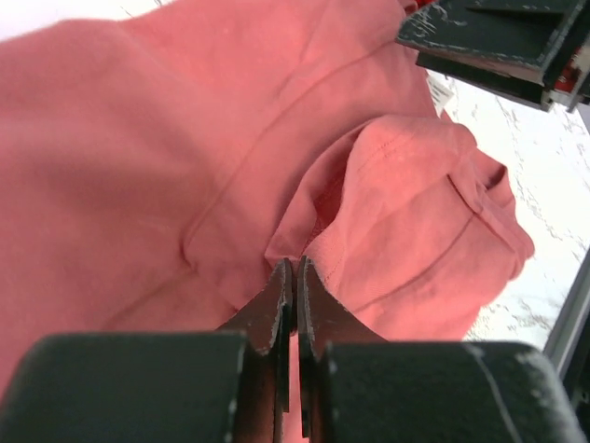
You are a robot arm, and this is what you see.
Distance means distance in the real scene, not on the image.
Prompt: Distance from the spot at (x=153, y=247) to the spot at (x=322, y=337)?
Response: 11.4cm.

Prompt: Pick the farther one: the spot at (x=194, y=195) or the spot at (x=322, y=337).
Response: The spot at (x=194, y=195).

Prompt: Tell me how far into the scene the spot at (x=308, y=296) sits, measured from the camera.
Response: 10.0cm.

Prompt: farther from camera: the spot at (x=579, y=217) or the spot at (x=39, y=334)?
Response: The spot at (x=579, y=217).

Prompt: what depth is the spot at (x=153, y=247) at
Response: 16.3cm.

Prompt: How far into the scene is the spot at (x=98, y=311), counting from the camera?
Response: 14.9cm.

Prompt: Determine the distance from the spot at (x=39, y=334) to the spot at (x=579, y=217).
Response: 48.2cm.

